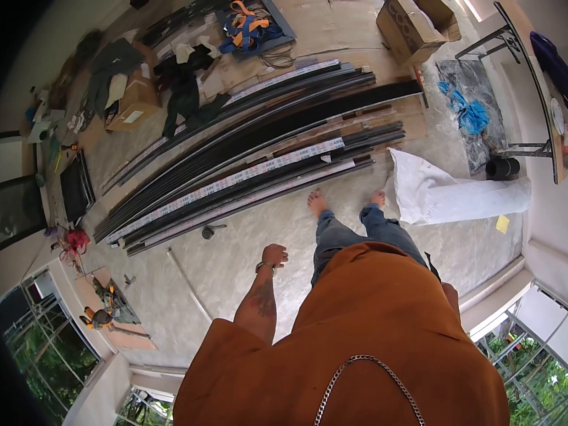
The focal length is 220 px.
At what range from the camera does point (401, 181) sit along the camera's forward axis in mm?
1111

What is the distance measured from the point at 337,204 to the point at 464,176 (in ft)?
3.322

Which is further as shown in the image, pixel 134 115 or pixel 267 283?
pixel 134 115

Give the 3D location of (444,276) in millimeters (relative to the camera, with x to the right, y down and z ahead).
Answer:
(1381, 567, 1465)

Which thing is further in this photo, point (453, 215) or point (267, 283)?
point (453, 215)

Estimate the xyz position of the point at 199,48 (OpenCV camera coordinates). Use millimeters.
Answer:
(-649, -1147, 1128)

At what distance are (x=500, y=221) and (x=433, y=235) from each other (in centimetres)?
82.3

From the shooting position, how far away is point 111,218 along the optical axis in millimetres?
1390

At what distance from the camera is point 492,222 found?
4.143 feet

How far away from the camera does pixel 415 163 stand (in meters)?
1.137

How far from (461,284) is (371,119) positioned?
1.714 meters

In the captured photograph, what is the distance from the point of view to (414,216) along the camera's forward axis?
107.3cm

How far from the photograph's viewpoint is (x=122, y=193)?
1468 mm

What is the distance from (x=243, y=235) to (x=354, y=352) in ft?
4.331

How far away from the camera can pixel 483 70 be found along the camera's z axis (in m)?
0.945

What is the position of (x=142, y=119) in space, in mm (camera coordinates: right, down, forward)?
(-1130, -709, 1319)

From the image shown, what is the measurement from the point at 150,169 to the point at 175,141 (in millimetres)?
319

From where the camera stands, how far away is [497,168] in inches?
40.06

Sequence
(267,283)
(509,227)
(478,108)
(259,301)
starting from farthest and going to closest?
(509,227), (478,108), (267,283), (259,301)

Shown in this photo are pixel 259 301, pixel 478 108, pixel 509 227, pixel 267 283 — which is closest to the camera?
pixel 259 301

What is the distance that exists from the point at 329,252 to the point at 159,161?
1.414m

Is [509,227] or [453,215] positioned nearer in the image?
[453,215]

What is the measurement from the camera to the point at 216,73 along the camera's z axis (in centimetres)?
123.1
